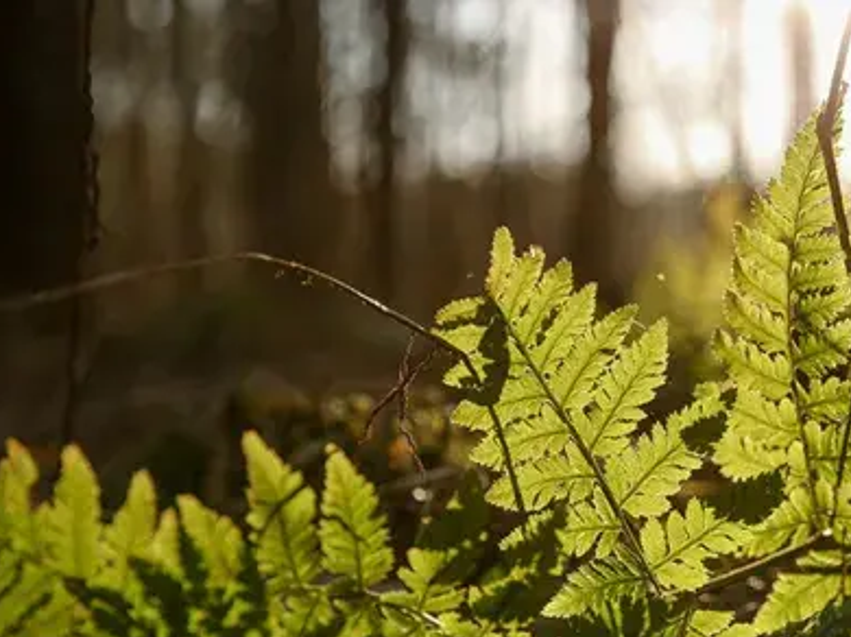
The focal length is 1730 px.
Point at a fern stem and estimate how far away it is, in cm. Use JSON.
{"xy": [583, 452], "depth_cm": 81.5}
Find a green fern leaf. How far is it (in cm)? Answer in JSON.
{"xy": [280, 518], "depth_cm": 71.7}
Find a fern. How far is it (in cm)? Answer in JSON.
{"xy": [819, 409], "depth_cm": 80.8}
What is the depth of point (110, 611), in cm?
71.3
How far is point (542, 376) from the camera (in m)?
0.808
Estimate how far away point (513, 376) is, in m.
0.810
